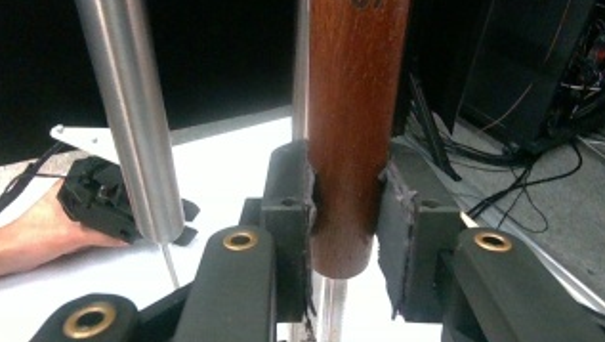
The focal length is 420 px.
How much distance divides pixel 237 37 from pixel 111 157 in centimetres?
103.6

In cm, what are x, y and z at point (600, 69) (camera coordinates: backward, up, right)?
(-157.4, 38.9, 114.3)

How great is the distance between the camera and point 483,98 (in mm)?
1601

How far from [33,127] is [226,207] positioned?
0.891m

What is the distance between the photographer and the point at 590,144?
5.540 ft

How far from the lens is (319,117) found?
87mm

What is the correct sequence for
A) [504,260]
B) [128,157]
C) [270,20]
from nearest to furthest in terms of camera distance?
[504,260] < [128,157] < [270,20]

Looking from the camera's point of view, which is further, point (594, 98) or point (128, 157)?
point (594, 98)

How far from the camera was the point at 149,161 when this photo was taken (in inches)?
4.95

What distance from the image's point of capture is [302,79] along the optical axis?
14.0cm

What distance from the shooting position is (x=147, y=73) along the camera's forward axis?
0.367 ft

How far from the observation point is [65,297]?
0.415 meters

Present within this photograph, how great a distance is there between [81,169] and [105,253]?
116 millimetres

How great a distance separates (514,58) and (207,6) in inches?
41.43

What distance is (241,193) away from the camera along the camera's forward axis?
1.784ft

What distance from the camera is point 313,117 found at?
0.290ft

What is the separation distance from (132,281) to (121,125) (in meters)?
0.363

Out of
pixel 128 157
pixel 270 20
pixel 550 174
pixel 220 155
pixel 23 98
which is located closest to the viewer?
pixel 128 157

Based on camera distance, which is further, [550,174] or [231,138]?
[550,174]

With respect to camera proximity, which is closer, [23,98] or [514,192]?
[23,98]

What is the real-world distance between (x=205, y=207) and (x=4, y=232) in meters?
0.208

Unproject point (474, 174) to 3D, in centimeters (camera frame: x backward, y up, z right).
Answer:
(-153.6, -1.4, 63.5)

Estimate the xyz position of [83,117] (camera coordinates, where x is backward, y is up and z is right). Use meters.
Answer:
(-1.185, 0.154, -0.633)
